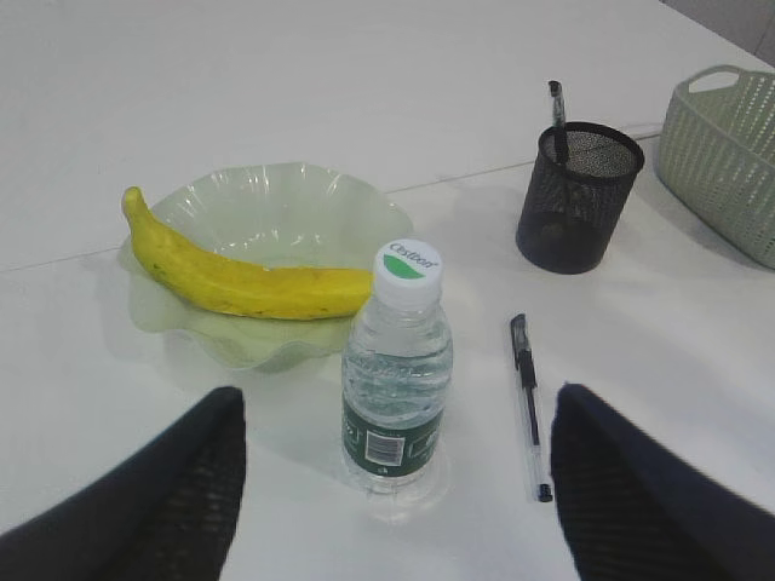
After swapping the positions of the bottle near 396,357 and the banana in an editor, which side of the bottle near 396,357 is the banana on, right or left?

right

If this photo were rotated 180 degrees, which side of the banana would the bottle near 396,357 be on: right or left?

left

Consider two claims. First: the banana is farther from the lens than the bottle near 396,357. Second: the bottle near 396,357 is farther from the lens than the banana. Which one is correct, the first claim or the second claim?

the first claim

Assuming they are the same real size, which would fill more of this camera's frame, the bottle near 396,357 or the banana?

the bottle

